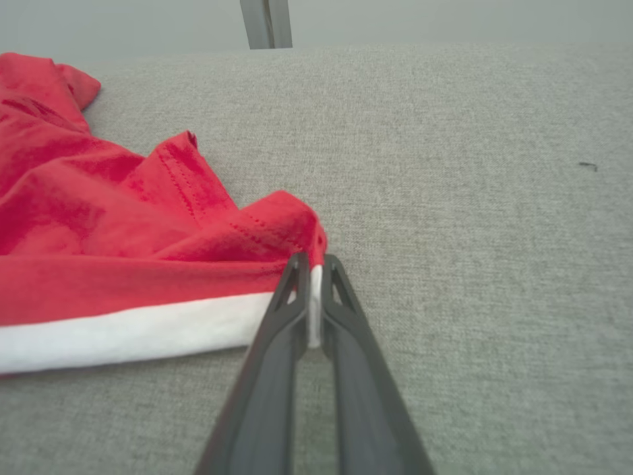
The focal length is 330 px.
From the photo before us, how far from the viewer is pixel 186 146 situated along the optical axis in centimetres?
13.7

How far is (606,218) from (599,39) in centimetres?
57.0

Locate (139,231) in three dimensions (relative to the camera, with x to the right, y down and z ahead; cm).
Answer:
(-6.1, -0.2, 10.9)

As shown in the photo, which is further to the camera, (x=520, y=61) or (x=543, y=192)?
(x=520, y=61)

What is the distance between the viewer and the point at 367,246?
0.127 meters

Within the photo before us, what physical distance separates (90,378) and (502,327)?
0.438ft

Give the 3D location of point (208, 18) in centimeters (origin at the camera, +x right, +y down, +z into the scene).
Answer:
(-18.3, -36.9, 53.3)

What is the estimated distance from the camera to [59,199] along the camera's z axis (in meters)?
0.117

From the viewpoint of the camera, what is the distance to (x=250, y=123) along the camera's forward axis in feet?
0.614

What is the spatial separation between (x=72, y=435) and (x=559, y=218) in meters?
0.186

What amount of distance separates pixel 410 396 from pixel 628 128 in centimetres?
18.5

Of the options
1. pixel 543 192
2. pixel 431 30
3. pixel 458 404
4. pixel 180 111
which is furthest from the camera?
pixel 431 30

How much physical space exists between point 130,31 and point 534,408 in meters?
0.734

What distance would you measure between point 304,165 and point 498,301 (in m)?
0.099

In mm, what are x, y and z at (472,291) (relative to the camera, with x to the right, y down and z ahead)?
(53, 19, 113)

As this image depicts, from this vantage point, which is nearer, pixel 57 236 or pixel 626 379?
pixel 626 379

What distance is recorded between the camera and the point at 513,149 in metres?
0.159

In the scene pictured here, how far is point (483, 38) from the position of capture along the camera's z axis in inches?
20.32

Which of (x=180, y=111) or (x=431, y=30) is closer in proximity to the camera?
(x=180, y=111)

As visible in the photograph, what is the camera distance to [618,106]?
18.4 cm

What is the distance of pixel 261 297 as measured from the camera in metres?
0.101

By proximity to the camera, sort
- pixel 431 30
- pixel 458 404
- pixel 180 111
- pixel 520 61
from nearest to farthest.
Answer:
pixel 458 404 < pixel 180 111 < pixel 520 61 < pixel 431 30

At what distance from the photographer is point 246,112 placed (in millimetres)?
195
